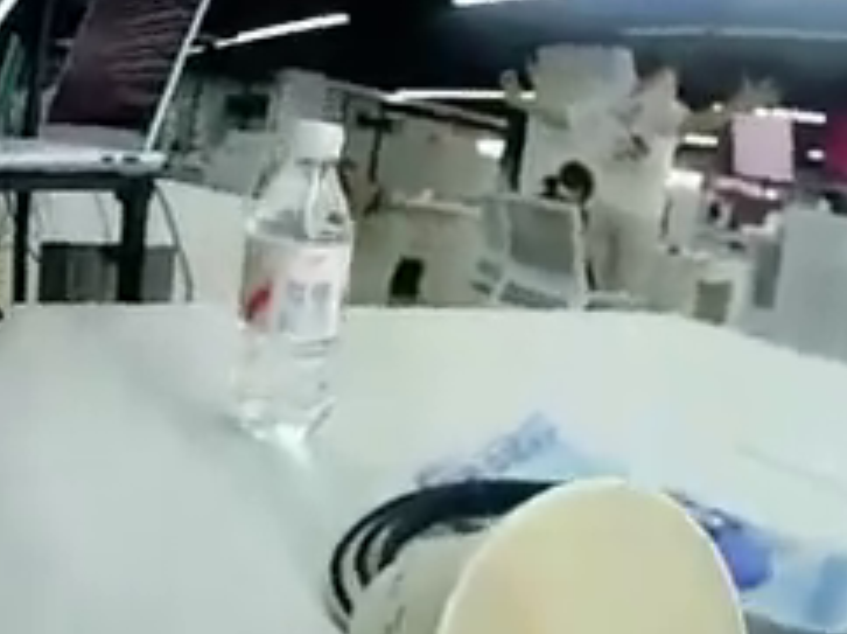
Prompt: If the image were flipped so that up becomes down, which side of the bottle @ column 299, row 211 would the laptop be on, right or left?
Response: Left.

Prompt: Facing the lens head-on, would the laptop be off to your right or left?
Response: Right.

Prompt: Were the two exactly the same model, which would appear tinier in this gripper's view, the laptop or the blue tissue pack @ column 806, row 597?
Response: The laptop.

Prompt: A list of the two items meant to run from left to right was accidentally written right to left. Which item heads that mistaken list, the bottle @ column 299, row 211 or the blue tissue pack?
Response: The blue tissue pack.

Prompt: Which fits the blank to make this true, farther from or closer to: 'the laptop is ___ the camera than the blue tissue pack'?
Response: Farther from.

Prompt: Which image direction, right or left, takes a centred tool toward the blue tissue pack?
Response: Right.

